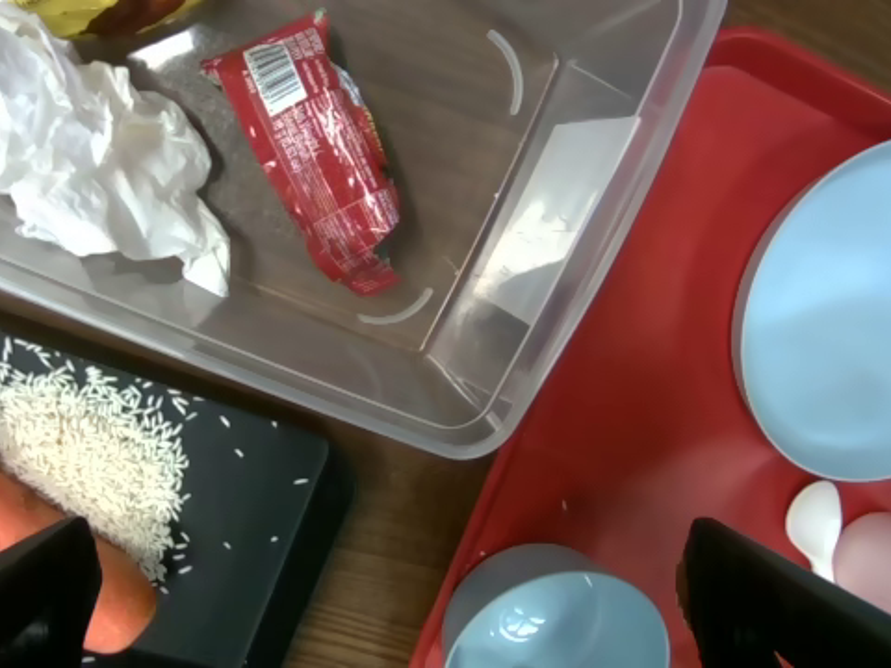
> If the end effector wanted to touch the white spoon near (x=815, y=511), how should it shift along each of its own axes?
24.8 centimetres right, then 17.5 centimetres down, then 20.0 centimetres forward
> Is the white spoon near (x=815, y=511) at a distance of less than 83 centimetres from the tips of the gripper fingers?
yes
